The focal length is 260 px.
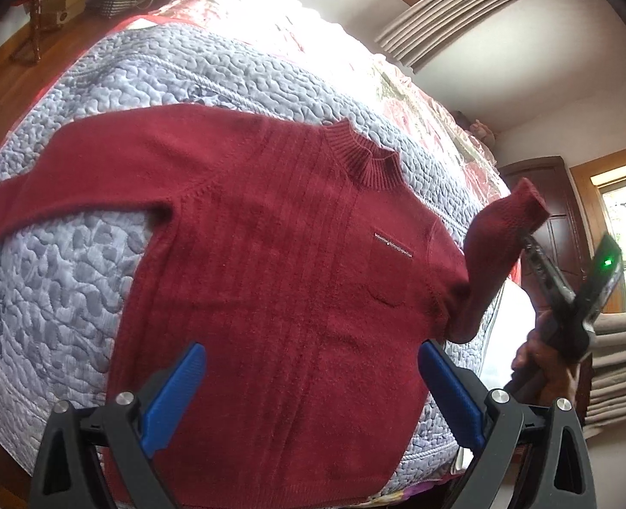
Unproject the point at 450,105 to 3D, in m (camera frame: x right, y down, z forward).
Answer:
(0.988, -1.089, 1.495)

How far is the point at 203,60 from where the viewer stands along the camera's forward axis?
1.019 ft

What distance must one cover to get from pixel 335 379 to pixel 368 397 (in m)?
0.069

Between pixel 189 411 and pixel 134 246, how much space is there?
184 mm

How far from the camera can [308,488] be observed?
0.271m

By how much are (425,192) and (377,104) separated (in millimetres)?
613

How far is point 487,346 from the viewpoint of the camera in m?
0.580

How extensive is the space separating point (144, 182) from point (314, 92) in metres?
0.317

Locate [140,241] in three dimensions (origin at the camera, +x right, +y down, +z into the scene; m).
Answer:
(-0.177, -0.016, 0.230)

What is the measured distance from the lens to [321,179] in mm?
376

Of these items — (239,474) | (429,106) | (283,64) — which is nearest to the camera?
(239,474)

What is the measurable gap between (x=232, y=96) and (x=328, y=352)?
0.392 m

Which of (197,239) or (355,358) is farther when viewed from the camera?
(355,358)

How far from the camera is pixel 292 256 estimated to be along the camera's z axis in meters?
0.331

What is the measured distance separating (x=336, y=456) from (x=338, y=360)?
0.157m

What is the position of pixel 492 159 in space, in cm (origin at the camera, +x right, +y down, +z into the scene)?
(110.9, -60.2, 128.1)

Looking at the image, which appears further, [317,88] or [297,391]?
[317,88]

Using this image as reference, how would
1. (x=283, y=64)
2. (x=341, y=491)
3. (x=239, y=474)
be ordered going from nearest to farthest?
(x=239, y=474)
(x=341, y=491)
(x=283, y=64)

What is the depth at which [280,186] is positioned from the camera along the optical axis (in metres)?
0.338

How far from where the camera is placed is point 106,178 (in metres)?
0.217

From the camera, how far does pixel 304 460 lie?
27.9 cm

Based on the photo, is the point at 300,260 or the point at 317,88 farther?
the point at 317,88

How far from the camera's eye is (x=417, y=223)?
1.466ft
